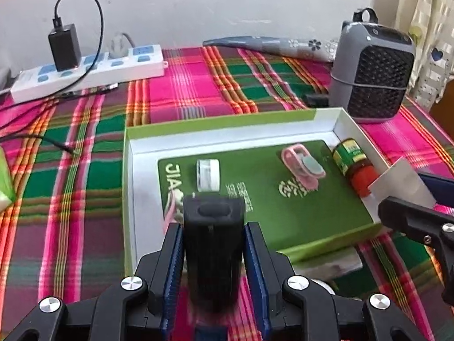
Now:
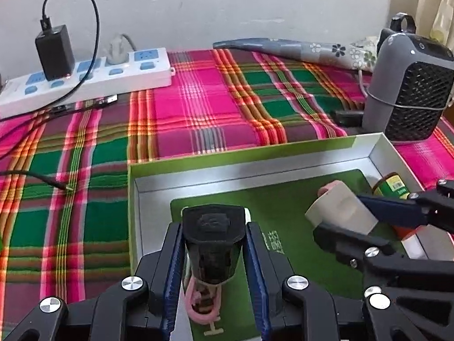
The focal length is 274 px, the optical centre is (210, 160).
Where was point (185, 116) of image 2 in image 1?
[174, 99]
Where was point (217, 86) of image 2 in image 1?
[203, 76]
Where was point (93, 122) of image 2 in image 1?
[97, 104]
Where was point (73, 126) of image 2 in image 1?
[79, 107]
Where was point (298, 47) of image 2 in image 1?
[278, 43]
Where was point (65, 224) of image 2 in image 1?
[70, 179]
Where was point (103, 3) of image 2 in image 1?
[106, 5]
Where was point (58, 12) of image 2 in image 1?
[67, 13]
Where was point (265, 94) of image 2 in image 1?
[245, 81]
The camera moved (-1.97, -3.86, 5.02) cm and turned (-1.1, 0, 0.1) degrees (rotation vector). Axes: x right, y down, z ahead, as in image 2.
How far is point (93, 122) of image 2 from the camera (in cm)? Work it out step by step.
Match in image 1: (97, 104)
Lens distortion: too large to triangulate
Estimated depth ≈ 28.9 cm
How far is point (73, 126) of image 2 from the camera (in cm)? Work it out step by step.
Match in image 1: (79, 107)
Lens distortion: too large to triangulate
Estimated depth ≈ 28.4 cm
